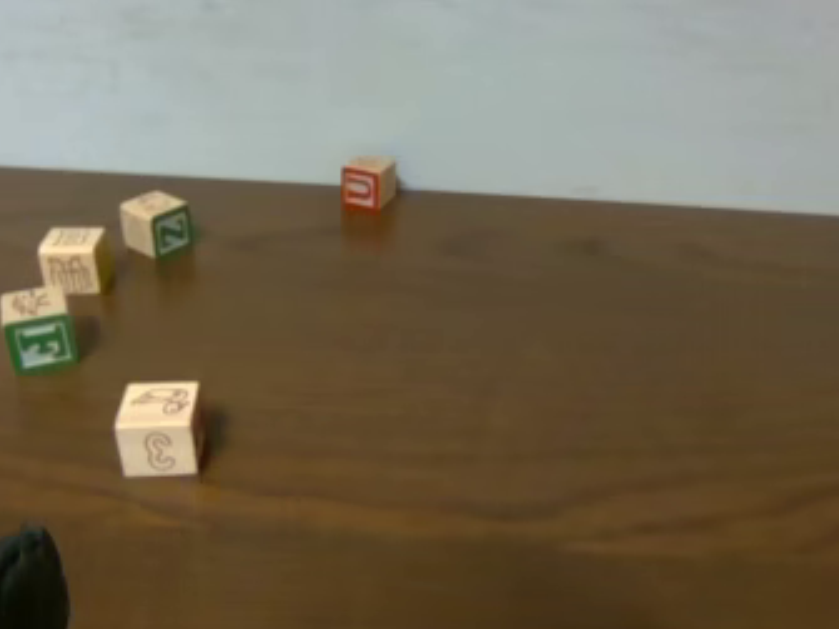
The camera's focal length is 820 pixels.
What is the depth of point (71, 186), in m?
0.587
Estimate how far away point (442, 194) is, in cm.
61.5
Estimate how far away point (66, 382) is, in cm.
39.4
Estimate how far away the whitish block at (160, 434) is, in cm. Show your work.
Physical size ≈ 3.9 cm
Endpoints: (160, 382), (160, 474)
Size in the image = 474 − 382 = 92 px
Depth = focal length × physical size / size in the image = 820 × 3.9 / 92 = 34.8 cm
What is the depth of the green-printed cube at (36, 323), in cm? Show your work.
Physical size ≈ 4.0 cm
Endpoints: (29, 290), (47, 369)
Size in the image = √((47 − 29)² + (369 − 290)²) = 81 px
Depth = focal length × physical size / size in the image = 820 × 4.0 / 81 = 40.5 cm
